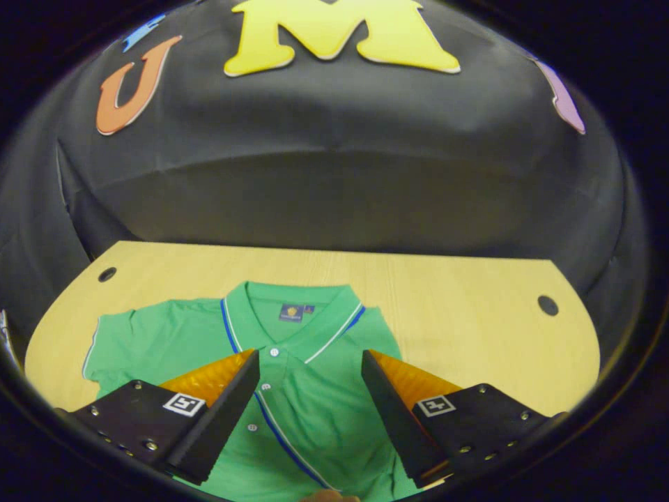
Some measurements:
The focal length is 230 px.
(1) is the camera less than 0.2 m away from the desk at pixel (455, 313)
Yes or no?
Solution: no
(2) From the camera, how far is the shirt at pixel (281, 391)? [m] Number only.
Solution: 0.163
(3) Checking: how far is the point at (276, 164) from my camera right now? [m] Number only.
Solution: 0.288
(4) Distance, the point at (293, 359) to the shirt at pixel (281, 391)? [m] Number only.
Solution: 0.042
(5) depth from camera for the point at (293, 359)
[m] Number only.
Solution: 0.198
(6) For the log: distance between the desk at pixel (455, 313) and the point at (152, 327)? [m] Number only.
Solution: 0.407
(7) How far off is the point at (152, 327) from whoever took this picture? [m] Number only.
Solution: 0.210
